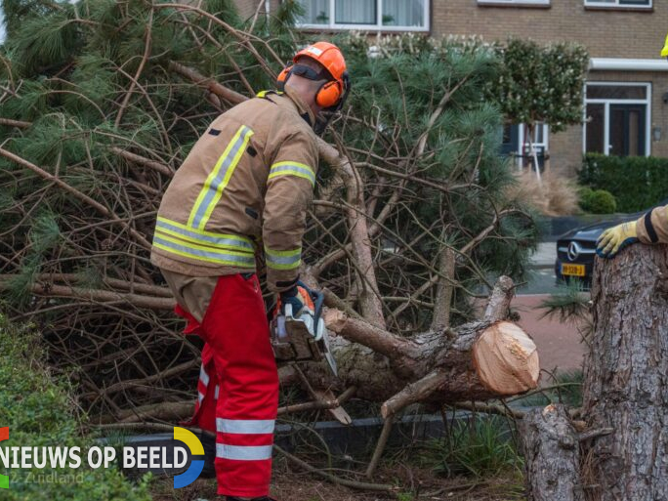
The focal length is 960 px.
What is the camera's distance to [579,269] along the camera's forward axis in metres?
9.22

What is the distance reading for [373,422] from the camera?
16.1 feet

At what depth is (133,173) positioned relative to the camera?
535 cm

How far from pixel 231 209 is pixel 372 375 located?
122cm

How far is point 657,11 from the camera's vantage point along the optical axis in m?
21.3

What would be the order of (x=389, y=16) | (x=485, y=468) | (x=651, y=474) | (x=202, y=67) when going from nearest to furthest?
1. (x=651, y=474)
2. (x=485, y=468)
3. (x=202, y=67)
4. (x=389, y=16)

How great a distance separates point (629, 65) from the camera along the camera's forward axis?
68.8 feet

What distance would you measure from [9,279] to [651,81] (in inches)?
755

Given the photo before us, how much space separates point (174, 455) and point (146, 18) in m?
2.45

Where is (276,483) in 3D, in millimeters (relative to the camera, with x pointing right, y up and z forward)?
(-270, -1103, 4521)

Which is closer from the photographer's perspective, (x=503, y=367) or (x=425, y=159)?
(x=503, y=367)

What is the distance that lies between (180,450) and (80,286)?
1.06 metres

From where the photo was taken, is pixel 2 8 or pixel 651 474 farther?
pixel 2 8

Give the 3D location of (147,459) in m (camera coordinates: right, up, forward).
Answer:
(-0.86, -0.96, 4.42)

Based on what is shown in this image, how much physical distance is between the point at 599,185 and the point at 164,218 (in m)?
17.1

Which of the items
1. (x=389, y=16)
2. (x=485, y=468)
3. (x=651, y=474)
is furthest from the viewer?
(x=389, y=16)

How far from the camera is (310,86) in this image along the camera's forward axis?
408 centimetres

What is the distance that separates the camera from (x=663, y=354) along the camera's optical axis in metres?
3.61

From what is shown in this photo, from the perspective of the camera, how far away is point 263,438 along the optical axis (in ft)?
12.6

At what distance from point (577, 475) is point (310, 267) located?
1991 mm

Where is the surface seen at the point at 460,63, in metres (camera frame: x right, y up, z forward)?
(0.84, 1.24, 6.34)

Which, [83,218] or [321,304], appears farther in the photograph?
[83,218]

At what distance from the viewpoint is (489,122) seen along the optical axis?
20.0 ft
